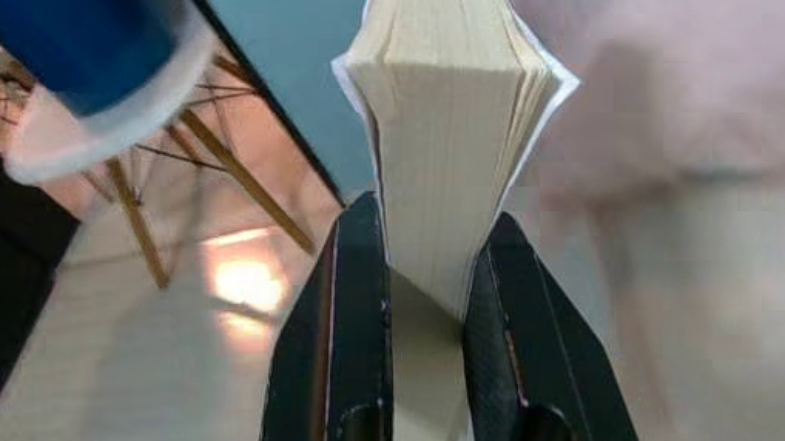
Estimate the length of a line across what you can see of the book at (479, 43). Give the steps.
Actual size ≈ 2.4 cm
Edge pixels: (365, 14), (560, 65)
Size in the image = sqrt((560 - 365)^2 + (65 - 14)^2) = 202 px
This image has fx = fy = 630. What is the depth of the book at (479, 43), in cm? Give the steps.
Depth = focal length * actual size / size in the image = 630 * 2.4 / 202 = 7.5 cm
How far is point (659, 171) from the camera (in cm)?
40.9
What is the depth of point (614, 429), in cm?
6.4
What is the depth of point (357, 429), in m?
0.064
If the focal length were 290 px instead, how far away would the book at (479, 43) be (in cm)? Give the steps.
Depth = focal length * actual size / size in the image = 290 * 2.4 / 202 = 3.4 cm
